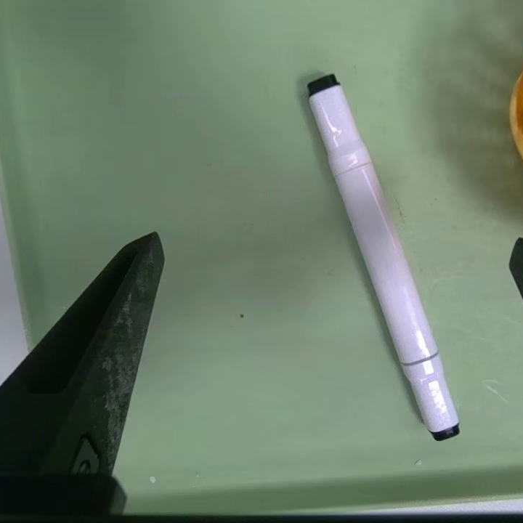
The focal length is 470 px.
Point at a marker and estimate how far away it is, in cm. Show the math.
Pixel: (383, 250)
Edges: (321, 77), (447, 438)
Size in the image = sqrt((447 - 321)^2 + (438 - 77)^2) = 382 px
Physical size ≈ 15.3 cm
Depth = focal length * physical size / size in the image = 470 * 15.3 / 382 = 18.8 cm
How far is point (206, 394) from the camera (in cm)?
20.7
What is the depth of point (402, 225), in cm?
19.4
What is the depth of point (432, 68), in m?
0.186
